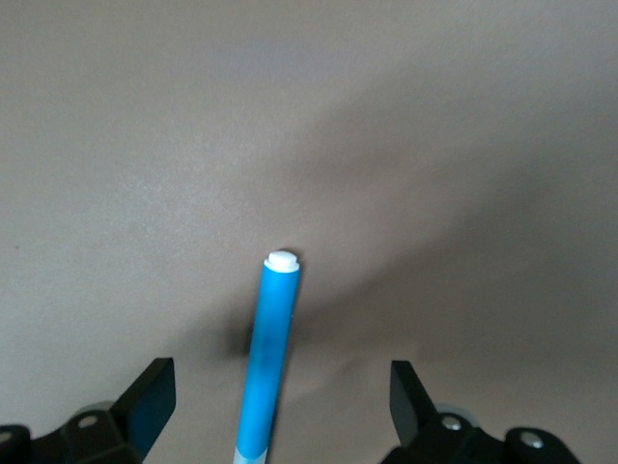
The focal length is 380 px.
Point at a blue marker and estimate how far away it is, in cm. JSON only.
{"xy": [280, 271], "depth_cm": 15.8}
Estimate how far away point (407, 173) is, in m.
0.160
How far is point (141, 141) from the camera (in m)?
0.166
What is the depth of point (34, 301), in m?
0.183
